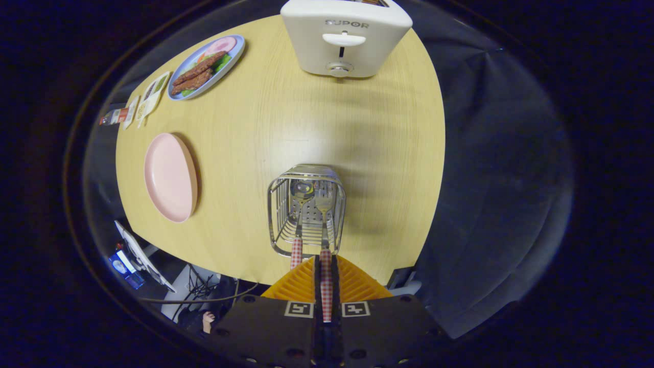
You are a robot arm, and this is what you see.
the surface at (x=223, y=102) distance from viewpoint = 0.21 m
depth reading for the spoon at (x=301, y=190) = 0.23 m
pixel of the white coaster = not visible
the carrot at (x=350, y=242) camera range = not visible
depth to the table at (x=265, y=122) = 0.22 m
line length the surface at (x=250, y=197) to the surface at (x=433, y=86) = 0.42 m
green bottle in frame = NO
